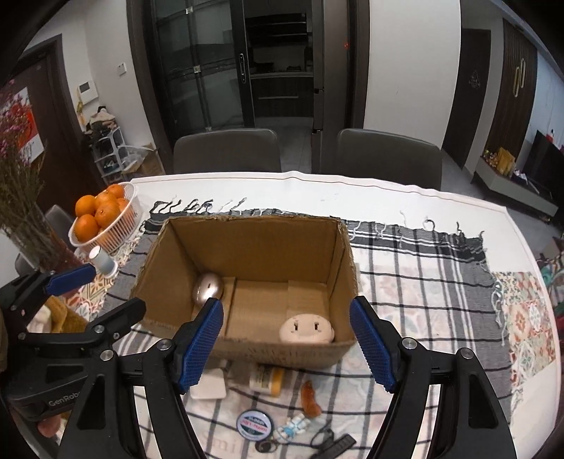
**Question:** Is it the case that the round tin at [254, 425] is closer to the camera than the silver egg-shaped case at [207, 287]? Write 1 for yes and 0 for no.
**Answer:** 1

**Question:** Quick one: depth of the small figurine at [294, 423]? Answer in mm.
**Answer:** 207

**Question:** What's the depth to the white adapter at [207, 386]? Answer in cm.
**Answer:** 23.7

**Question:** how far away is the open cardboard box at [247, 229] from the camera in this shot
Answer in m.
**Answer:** 0.272

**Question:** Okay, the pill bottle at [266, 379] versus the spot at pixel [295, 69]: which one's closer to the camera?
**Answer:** pill bottle at [266, 379]

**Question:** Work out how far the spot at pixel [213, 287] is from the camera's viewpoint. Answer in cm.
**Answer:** 32.4

